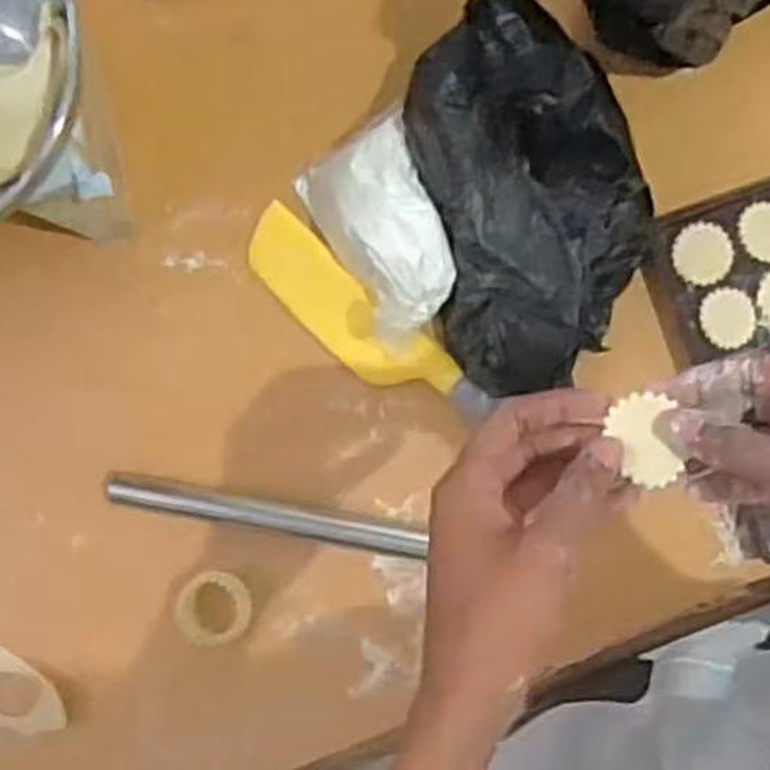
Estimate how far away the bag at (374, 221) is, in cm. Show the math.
Edge pixels: (332, 150), (435, 317)
Physical size ~ 13.6 cm
Size in the image = sqrt((435 - 332)**2 + (317 - 150)**2) = 196 px
Focal length ~ 1050 px
Distance from the camera = focal length * physical size / size in the image = 1050 * 13.6 / 196 = 72.9 cm
